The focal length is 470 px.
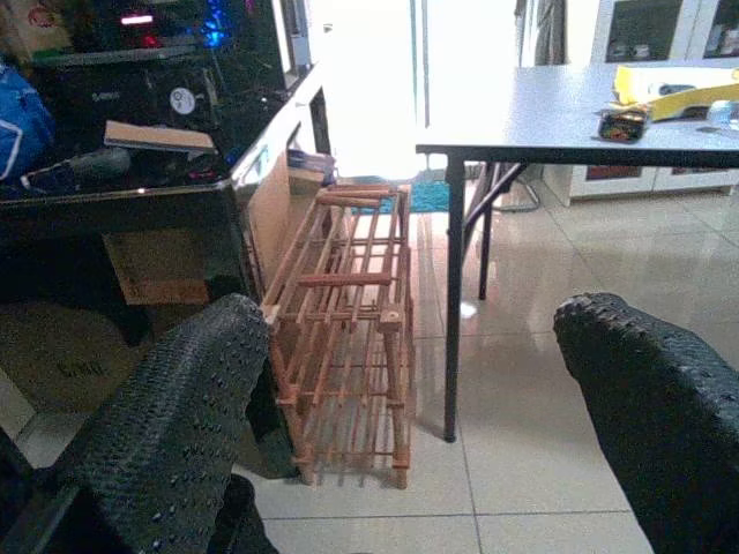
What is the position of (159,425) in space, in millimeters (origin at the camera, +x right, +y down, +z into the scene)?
(-28, 20, 62)

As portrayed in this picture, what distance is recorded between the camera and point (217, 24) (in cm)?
114.9

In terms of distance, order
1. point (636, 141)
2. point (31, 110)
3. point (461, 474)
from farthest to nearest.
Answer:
1. point (461, 474)
2. point (31, 110)
3. point (636, 141)

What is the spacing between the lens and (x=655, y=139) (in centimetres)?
62.6

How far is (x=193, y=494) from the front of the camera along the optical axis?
0.068m

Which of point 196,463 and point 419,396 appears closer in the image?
point 196,463

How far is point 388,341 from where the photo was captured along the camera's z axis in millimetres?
769

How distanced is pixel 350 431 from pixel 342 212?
1.652 feet

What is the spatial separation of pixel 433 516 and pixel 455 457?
0.459ft

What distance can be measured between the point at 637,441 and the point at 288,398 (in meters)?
0.824

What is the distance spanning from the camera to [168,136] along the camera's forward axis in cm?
74.4

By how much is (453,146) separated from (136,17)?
0.880 meters

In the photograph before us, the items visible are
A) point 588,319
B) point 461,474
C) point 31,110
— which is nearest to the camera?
point 588,319

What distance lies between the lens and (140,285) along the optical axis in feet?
2.805

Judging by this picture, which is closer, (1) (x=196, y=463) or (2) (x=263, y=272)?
(1) (x=196, y=463)

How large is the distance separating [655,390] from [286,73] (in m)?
1.222

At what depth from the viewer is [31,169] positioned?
74.6 centimetres

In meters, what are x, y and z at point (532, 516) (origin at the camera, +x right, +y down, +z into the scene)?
(0.306, 0.466, 0.900)

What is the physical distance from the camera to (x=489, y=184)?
960 mm

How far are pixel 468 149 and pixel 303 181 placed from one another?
0.666 m

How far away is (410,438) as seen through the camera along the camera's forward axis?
1.057 m

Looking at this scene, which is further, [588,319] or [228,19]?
[228,19]

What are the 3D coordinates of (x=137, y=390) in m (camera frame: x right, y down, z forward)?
(-0.034, 0.016, 0.066)
